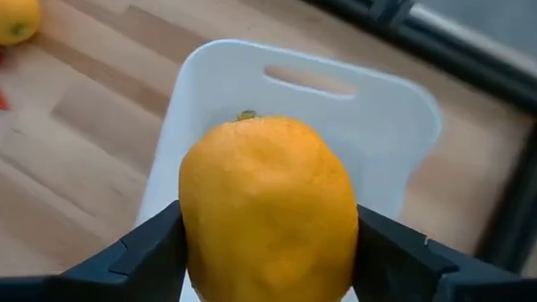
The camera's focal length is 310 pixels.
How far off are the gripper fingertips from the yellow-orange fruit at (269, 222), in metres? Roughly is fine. My estimate: 0.03 metres.
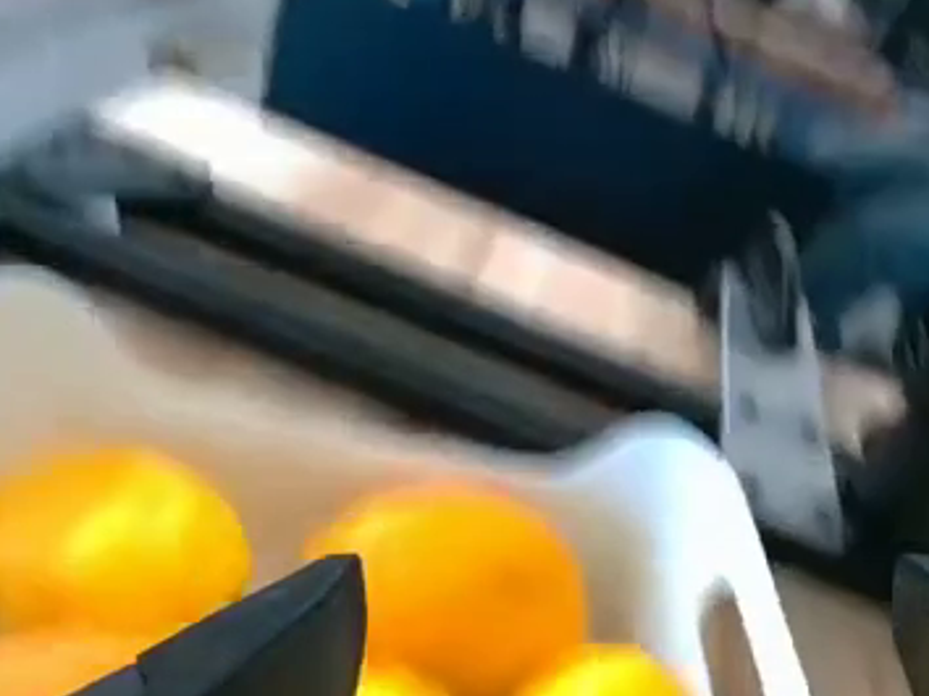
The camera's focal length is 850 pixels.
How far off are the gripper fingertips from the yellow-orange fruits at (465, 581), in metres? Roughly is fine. My estimate: 0.10 metres.
